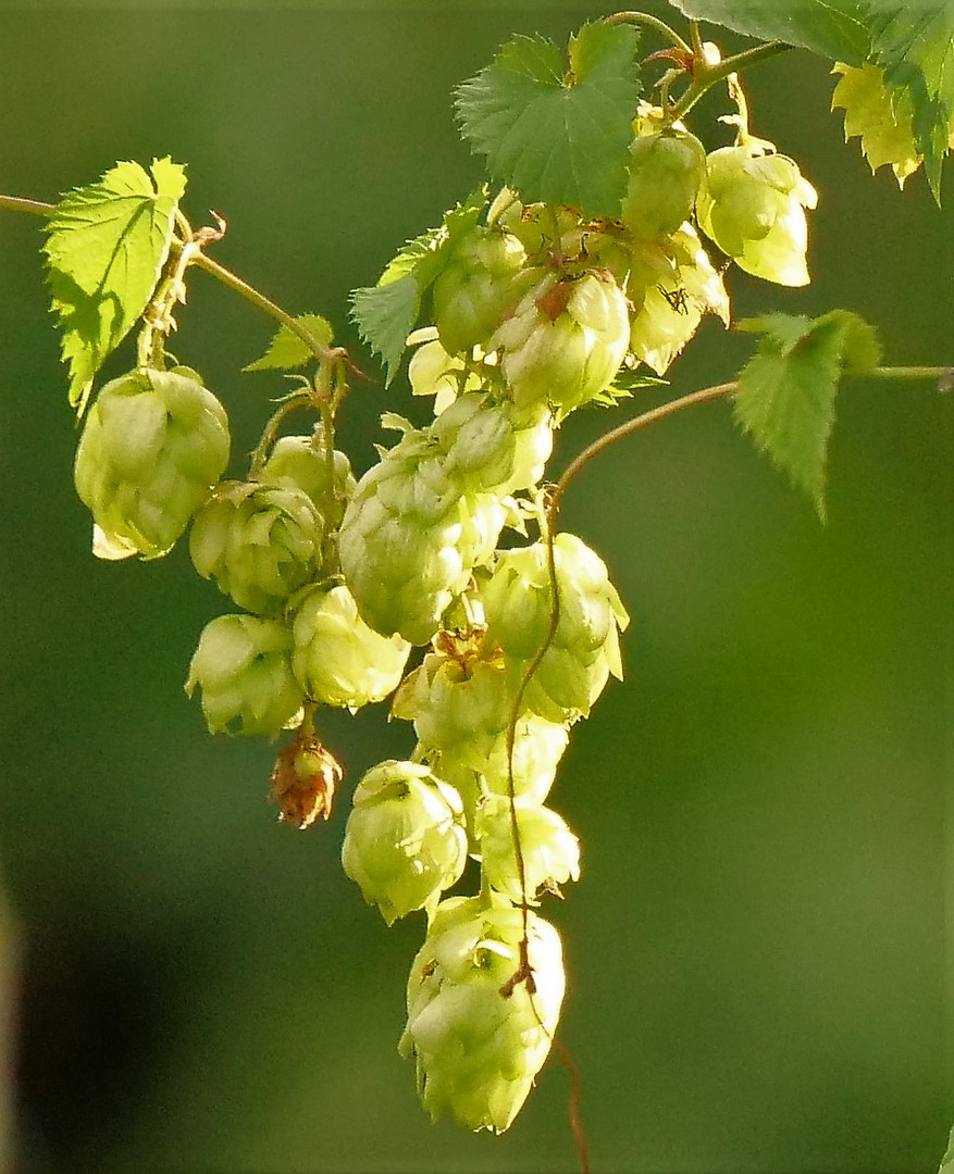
Looking through the camera, the green leaf located at (109,260) is about 14.5 inches away.
Looking through the camera, the shaded hop cone located at (481,1011) is about 13.8 inches away.
Looking through the camera, the hanging cluster located at (449,569) is about 12.9 inches away.
The width of the shaded hop cone located at (481,1011) is 1.0 inches.
By real-world size, the winner out of the green leaf located at (109,260) and the hanging cluster located at (449,569) is the hanging cluster.
In real life, the shaded hop cone located at (481,1011) is about 1.5 inches long.
